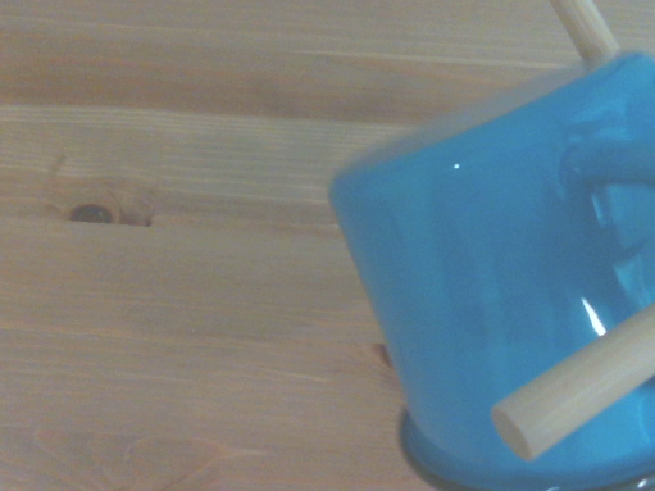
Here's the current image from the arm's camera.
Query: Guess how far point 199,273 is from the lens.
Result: 35.2 centimetres
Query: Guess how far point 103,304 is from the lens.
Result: 34.9 centimetres
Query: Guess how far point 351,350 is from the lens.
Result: 34.0 centimetres
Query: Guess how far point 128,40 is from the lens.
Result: 38.4 centimetres
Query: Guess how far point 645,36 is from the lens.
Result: 37.6 centimetres
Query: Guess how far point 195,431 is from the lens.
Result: 33.3 centimetres
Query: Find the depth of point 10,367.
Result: 34.3 centimetres
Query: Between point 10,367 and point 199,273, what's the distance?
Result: 8.9 centimetres
